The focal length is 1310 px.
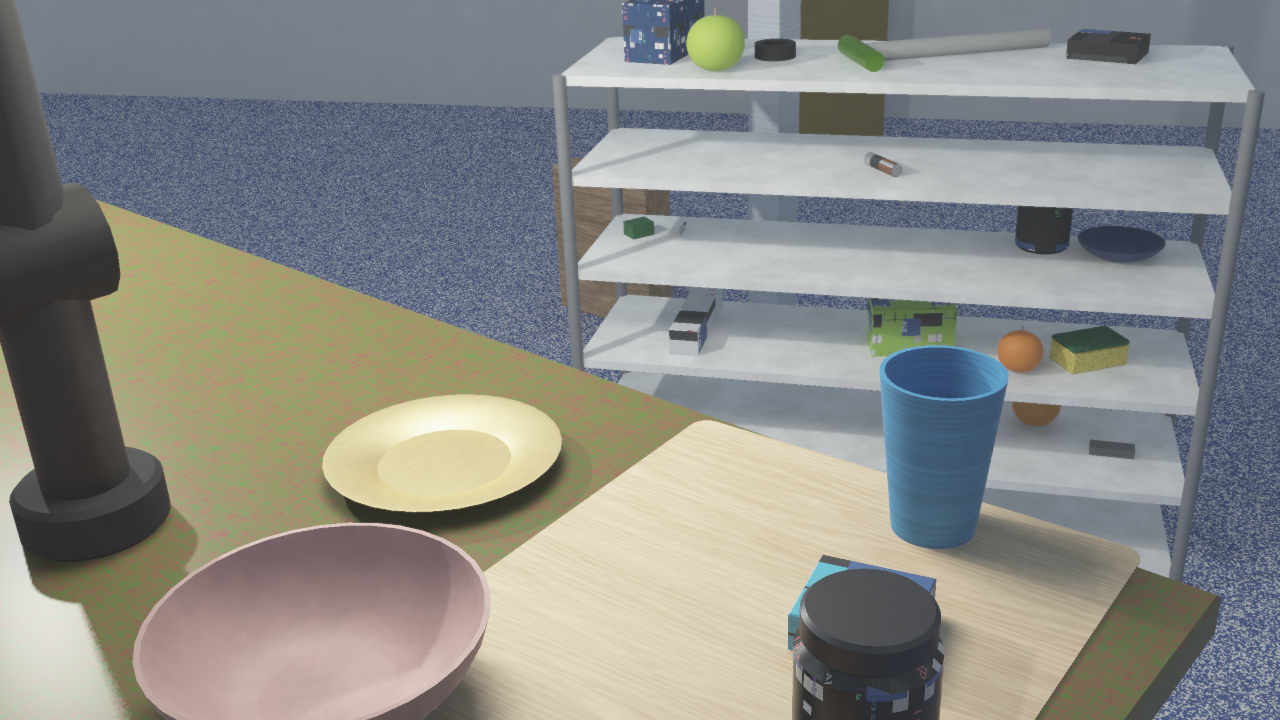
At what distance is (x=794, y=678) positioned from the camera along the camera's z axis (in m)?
0.53

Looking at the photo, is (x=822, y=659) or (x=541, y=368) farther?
(x=541, y=368)

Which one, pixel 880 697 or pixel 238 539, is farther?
pixel 238 539

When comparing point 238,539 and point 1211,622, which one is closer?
point 1211,622

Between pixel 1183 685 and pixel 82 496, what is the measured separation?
137.2 centimetres

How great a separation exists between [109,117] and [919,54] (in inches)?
140.04

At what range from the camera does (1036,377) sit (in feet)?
5.90

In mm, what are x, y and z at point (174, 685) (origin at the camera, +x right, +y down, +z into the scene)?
(-233, 163, 654)

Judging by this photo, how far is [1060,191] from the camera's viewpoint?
5.427 ft

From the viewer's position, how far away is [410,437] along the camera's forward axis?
929 mm

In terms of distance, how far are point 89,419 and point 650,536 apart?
349mm

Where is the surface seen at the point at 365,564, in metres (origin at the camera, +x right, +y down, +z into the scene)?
(-0.155, 0.115, 0.737)

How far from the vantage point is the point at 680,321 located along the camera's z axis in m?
1.92

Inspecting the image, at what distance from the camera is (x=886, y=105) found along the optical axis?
13.448ft

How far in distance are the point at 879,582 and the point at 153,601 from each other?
17.79 inches

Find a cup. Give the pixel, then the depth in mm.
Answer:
(939, 439), 742 mm

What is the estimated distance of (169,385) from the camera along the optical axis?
1.03 m

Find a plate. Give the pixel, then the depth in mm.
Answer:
(442, 453), 907 mm

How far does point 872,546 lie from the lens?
78.8 centimetres
